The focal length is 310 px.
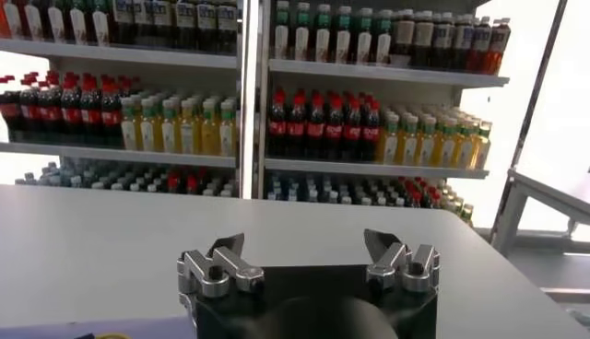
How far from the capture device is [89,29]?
105.2 centimetres

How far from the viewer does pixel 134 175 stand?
1.31m

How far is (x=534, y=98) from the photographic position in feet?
3.33

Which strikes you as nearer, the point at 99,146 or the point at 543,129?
the point at 99,146

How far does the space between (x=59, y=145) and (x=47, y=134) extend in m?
0.06

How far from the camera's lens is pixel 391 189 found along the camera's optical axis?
4.349 feet

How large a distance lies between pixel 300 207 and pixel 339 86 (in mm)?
944

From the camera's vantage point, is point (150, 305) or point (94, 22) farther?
point (94, 22)

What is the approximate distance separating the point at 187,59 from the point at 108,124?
0.39m

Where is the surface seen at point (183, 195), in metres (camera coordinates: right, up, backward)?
(-0.233, -0.046, -0.621)

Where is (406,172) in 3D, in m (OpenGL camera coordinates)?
(0.412, 0.002, -1.170)

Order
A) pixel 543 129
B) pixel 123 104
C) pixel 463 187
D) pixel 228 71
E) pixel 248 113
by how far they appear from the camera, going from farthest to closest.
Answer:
pixel 543 129 > pixel 463 187 > pixel 228 71 > pixel 123 104 > pixel 248 113

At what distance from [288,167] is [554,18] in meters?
0.99

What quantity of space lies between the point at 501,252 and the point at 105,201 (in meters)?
1.25

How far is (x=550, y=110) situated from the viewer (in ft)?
5.56

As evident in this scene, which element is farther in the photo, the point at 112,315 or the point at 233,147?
the point at 233,147

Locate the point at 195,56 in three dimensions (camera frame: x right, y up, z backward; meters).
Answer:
(-0.353, 0.401, -1.047)

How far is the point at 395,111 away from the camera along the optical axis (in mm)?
1251

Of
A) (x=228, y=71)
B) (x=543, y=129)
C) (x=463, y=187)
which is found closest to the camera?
(x=228, y=71)

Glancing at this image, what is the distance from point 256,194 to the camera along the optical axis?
112.9cm

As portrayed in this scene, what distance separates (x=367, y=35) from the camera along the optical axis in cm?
107.0

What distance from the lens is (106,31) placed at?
1047 millimetres
